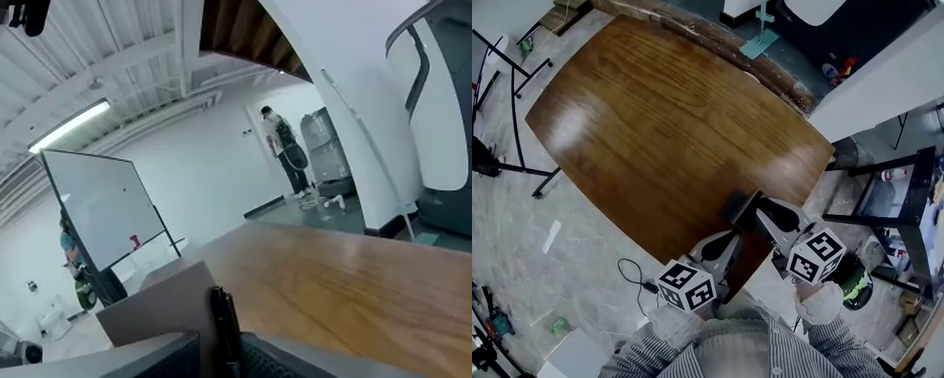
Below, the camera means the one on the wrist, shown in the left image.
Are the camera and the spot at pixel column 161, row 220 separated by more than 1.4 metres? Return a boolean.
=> true
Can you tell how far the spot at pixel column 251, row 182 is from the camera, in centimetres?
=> Roughly 370.4 centimetres.
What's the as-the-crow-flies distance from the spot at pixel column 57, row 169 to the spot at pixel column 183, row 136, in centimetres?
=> About 264.4 centimetres apart.
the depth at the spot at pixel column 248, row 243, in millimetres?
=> Roughly 659 millimetres.
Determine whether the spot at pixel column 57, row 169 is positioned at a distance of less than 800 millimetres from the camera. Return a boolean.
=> false
